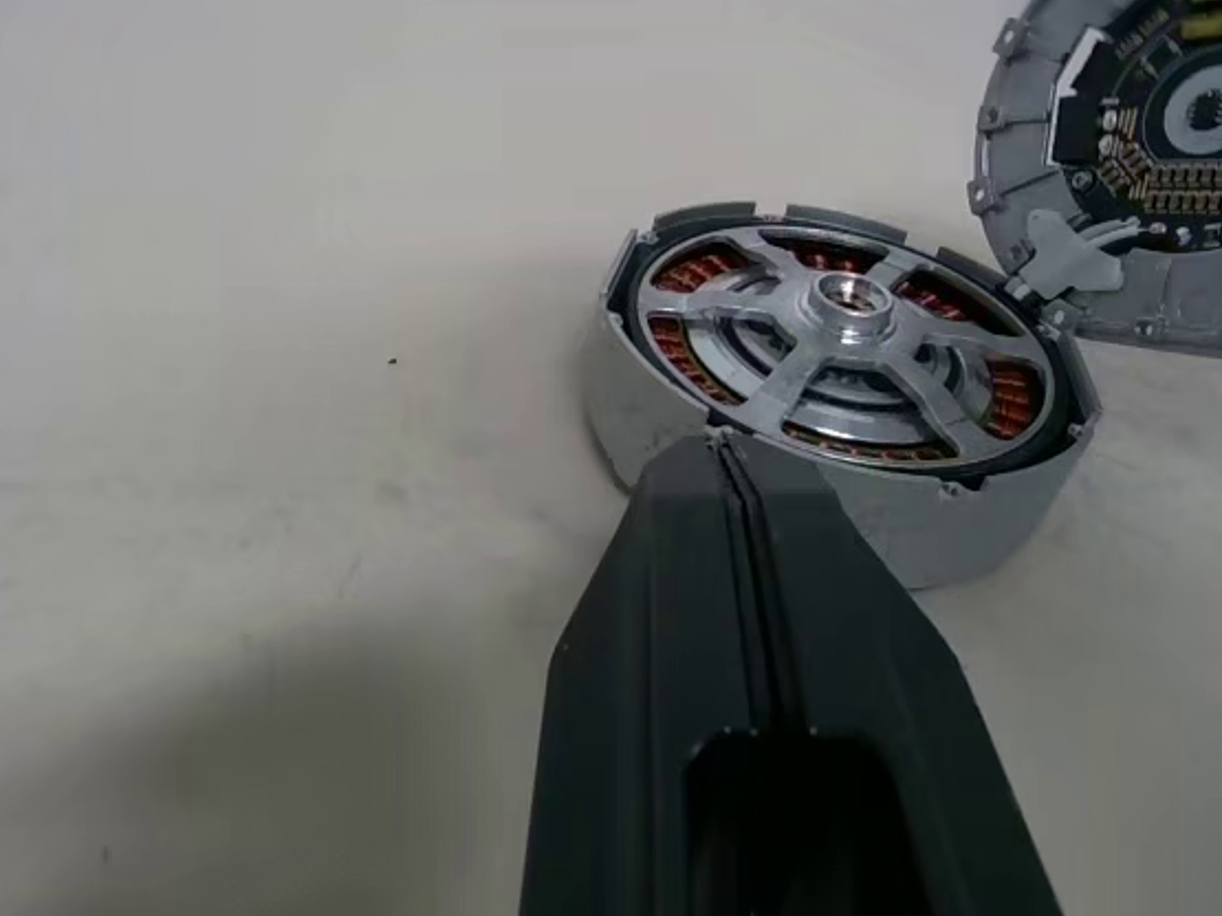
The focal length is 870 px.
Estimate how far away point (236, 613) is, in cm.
12.4
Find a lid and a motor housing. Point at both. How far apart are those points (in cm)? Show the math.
Lid: pixel (1183, 124), depth ≈ 15.3 cm
Motor housing: pixel (930, 520), depth ≈ 13.8 cm
Difference in the image plane ≈ 8.6 cm
Depth difference = 15.3 - 13.8 = 1.5 cm
Total distance = √(difference in the image plane² + depth difference²) = √(8.6² + 1.5²) = 8.7 cm
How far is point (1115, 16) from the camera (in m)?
0.154
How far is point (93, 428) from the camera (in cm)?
15.0
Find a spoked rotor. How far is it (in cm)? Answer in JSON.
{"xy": [842, 322], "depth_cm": 15.7}
